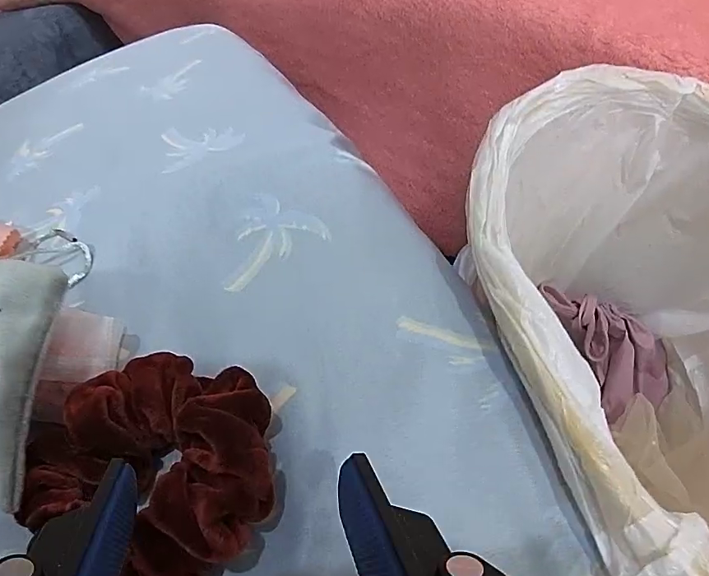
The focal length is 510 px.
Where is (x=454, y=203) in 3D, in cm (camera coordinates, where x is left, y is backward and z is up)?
(-7.7, -37.8, 6.4)

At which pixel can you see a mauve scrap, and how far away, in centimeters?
[612, 347], 33.4 centimeters

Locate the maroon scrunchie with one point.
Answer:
(175, 454)

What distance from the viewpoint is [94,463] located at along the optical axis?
0.407 ft

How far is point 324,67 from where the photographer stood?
0.385 metres

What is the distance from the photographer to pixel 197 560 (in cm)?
10.6

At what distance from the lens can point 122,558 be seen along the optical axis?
0.088 m

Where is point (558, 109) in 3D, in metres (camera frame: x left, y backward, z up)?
(-0.096, -0.212, 0.082)

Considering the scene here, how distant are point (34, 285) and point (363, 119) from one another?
318mm

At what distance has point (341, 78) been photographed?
0.384 metres

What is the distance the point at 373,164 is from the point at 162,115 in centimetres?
19.0

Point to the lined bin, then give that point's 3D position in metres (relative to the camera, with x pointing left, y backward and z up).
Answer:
[669,372], at (-0.246, -0.333, -0.053)

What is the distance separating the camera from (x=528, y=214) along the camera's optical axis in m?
0.239

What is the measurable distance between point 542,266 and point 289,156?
0.162 m

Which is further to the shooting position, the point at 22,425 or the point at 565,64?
the point at 565,64

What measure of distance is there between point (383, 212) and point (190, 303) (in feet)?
0.278

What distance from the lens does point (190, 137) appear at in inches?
9.98

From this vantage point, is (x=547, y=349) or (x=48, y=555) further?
(x=547, y=349)

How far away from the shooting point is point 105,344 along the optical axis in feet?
0.500

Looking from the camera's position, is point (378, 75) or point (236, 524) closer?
point (236, 524)
